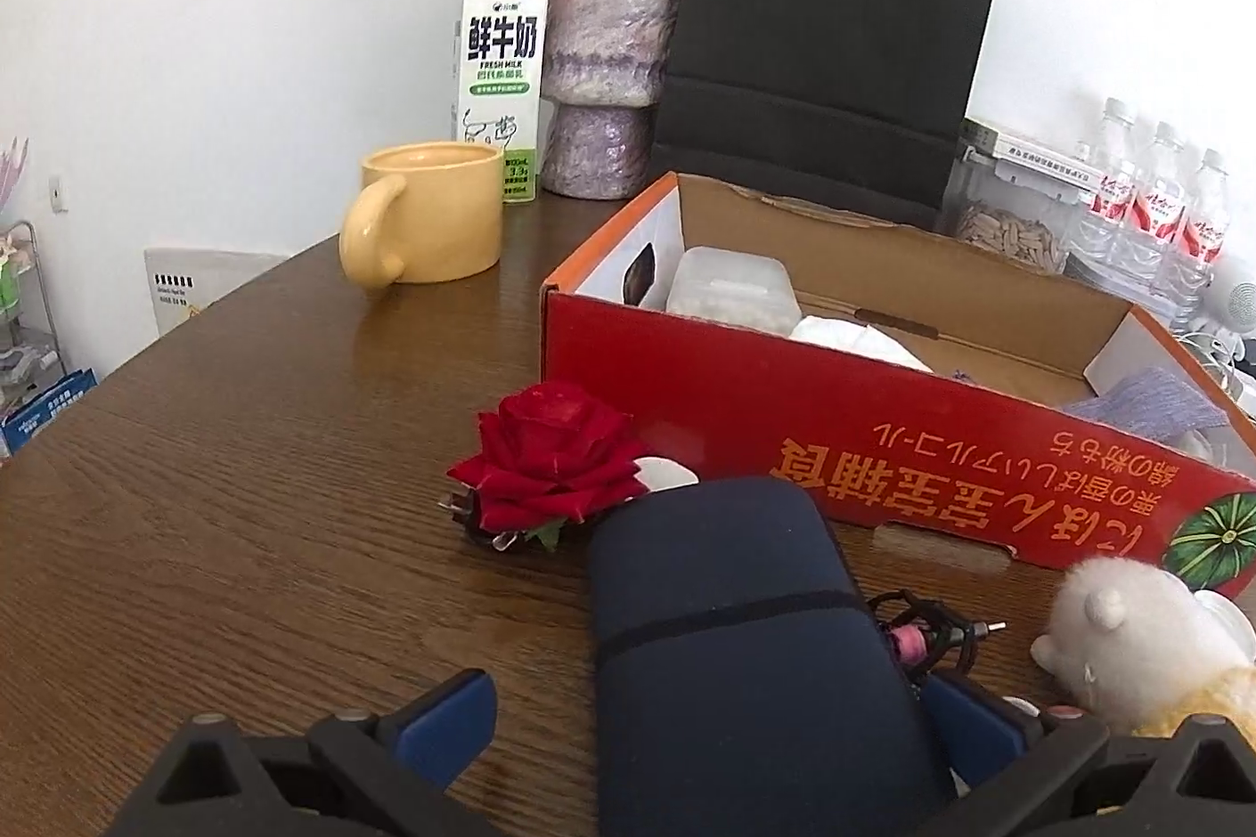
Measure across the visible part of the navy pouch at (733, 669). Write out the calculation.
True size ≈ 7.0 cm
Endpoints: (593, 675), (900, 662)
Apparent size = √((900 - 593)² + (675 - 662)²) = 307 px
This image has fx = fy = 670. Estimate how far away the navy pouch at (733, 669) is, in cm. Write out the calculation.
Distance = focal length × true size / apparent size = 670 × 7.0 / 307 = 15.3 cm
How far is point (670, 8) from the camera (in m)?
0.453
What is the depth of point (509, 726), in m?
0.164
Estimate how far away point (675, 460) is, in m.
0.239
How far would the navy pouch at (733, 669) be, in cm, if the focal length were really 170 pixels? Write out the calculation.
Distance = focal length × true size / apparent size = 170 × 7.0 / 307 = 3.9 cm
